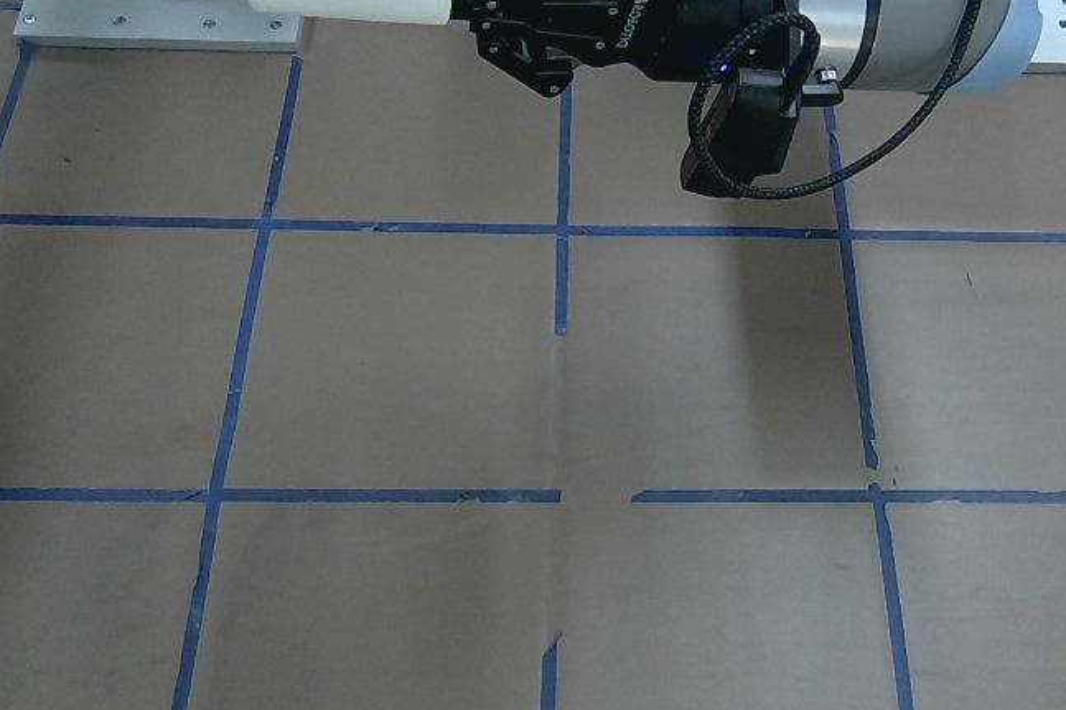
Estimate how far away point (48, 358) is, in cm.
89.2
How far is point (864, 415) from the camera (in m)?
0.900
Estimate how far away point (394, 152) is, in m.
0.999
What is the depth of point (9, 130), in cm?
99.1
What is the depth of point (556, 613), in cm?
80.5
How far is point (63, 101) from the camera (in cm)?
101.6
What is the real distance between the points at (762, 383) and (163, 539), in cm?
45.7
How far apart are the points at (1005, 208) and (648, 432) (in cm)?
38.0
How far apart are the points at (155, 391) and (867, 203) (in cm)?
60.0
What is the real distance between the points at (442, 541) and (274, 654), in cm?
13.5
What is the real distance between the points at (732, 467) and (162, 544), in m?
0.416
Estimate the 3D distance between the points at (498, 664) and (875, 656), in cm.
26.3
